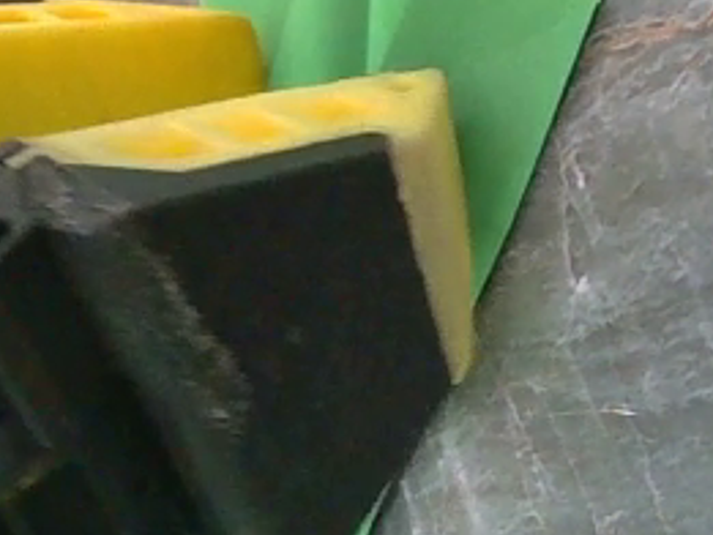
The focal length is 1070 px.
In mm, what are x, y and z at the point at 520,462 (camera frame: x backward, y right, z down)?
(-144, 22, 26)

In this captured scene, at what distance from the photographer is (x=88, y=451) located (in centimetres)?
10.6

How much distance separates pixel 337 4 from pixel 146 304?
8.9 cm

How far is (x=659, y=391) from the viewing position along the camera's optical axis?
12.5 cm

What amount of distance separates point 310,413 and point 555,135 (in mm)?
49

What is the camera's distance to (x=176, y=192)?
98 millimetres

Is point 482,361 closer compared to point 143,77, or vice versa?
point 482,361

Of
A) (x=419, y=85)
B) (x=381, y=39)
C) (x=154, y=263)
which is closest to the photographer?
(x=154, y=263)

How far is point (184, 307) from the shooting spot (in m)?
0.10

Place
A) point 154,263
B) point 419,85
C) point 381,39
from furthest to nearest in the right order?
1. point 381,39
2. point 419,85
3. point 154,263

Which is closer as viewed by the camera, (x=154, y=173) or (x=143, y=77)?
(x=154, y=173)

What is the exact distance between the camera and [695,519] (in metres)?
0.12

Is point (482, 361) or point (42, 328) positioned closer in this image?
point (42, 328)

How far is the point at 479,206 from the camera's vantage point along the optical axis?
0.15m

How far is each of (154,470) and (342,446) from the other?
0.02 meters

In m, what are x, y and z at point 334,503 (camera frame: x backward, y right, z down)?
(-0.123, -0.002, 0.027)

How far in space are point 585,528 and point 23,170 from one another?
0.08 metres

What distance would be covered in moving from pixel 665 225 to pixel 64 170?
6.7 centimetres

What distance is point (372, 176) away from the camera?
0.370ft

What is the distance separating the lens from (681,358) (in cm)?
12.2

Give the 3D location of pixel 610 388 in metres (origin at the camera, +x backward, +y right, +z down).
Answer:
(-0.131, 0.031, 0.015)

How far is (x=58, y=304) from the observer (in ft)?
0.33
